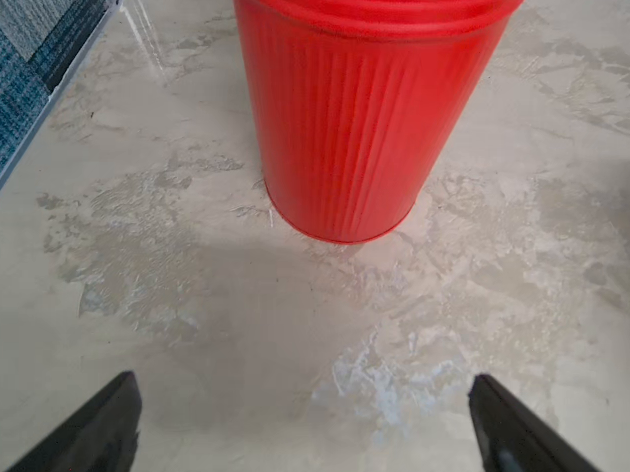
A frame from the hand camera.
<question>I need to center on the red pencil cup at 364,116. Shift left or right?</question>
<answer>right</answer>
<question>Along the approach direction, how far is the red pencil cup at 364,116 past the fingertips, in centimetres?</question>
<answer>6.2 cm</answer>
